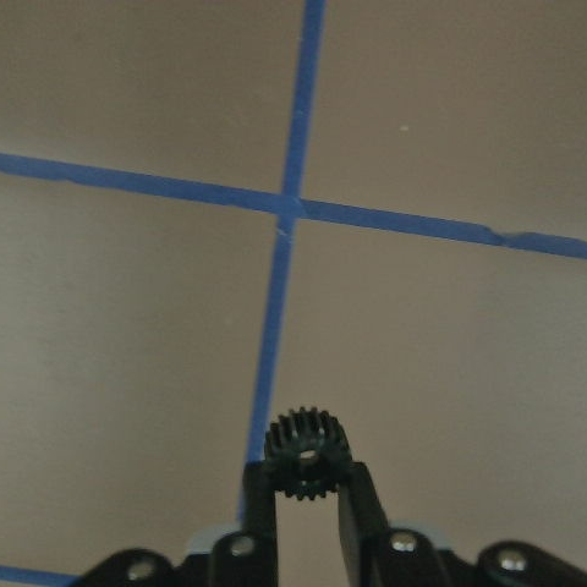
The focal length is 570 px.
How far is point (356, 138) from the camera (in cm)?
29.3
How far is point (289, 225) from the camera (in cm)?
30.2
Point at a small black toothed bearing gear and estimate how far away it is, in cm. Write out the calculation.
Location: (306, 445)
Edge pixels: (291, 409), (319, 495)
Apparent span = sqrt((319 - 291)**2 + (495 - 409)**2) = 90 px
Physical span ~ 2.3 cm
Distance = focal length * physical span / apparent span = 570 * 2.3 / 90 = 14.6 cm
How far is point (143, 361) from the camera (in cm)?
31.7
